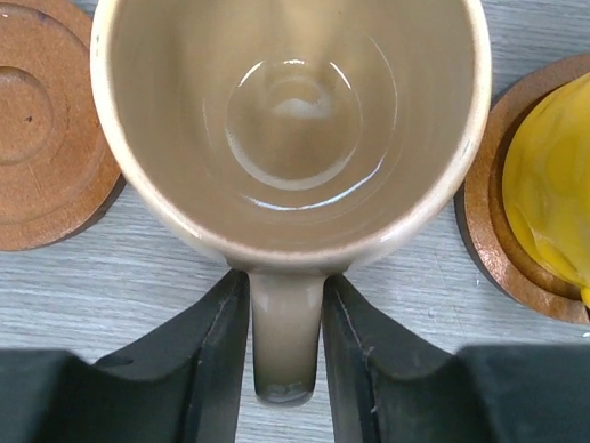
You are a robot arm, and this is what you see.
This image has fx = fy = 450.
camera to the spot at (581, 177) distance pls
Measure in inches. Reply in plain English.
The spot at (581, 177) has a depth from the camera of 4.8 in.

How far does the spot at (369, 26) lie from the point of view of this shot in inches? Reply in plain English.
The distance between the lens and the spot at (369, 26) is 5.3 in.

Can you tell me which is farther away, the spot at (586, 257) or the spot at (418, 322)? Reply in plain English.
Of the spot at (586, 257) and the spot at (418, 322), the one farther from the camera is the spot at (418, 322).

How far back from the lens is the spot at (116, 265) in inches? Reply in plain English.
From the lens, the spot at (116, 265) is about 7.6 in away.

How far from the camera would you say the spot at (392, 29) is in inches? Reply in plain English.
Measured from the camera, the spot at (392, 29) is 5.0 in away.

